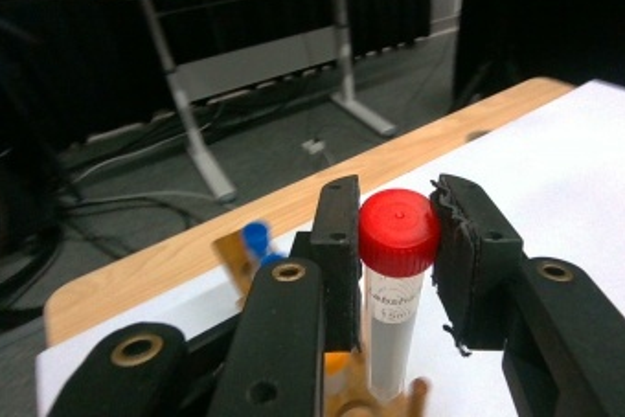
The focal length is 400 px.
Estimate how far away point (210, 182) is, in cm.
152.3
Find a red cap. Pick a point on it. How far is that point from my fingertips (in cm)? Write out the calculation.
Where the fingertips would meet: at (394, 223), depth: about 11.4 cm
Red cap: at (399, 221), depth: about 8.9 cm
Ahead = object depth - fingertip depth = 8.9 - 11.4 = -2.5 cm
Right of the fingertips: about -0.1 cm
Down from the fingertips: about -0.2 cm
Distance = sqrt(ahead^2 + right^2 + down^2) = sqrt((-2.5)^2 + (-0.1)^2 + (-0.2)^2) = 2.5 cm
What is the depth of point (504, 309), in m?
0.076
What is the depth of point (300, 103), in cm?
205.8
